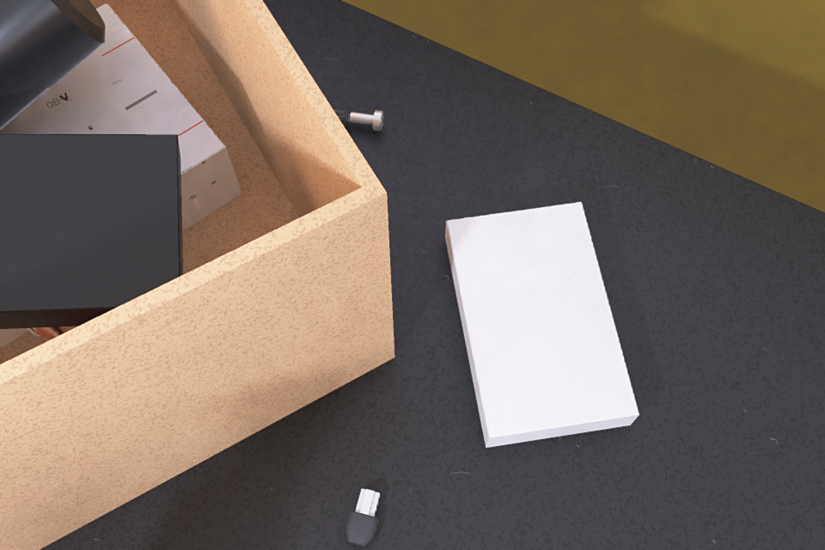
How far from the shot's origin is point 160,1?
71.7 cm

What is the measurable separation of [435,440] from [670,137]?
0.613 meters

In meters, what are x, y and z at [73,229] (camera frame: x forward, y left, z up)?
(0.478, 0.184, 0.025)

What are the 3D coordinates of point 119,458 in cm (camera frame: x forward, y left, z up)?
(48.6, 16.2, -10.1)

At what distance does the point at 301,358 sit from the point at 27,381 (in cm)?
17.0

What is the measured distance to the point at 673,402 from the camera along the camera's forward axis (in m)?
0.580

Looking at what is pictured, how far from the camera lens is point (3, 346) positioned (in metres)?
0.591

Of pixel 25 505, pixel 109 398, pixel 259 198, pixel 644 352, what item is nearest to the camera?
pixel 109 398

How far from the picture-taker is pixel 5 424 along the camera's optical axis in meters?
0.386

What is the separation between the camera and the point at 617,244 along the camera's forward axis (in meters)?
0.629

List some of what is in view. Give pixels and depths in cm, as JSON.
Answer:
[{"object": "bolt", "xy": [363, 118], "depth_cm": 66.0}, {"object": "plug", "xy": [363, 519], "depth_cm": 53.6}]

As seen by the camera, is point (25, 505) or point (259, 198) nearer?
point (25, 505)

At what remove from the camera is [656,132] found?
3.425ft

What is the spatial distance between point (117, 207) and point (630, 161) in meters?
0.370

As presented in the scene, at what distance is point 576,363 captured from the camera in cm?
56.3

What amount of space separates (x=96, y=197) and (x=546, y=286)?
28.6 centimetres

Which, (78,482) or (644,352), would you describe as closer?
(78,482)

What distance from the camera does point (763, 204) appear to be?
643 mm
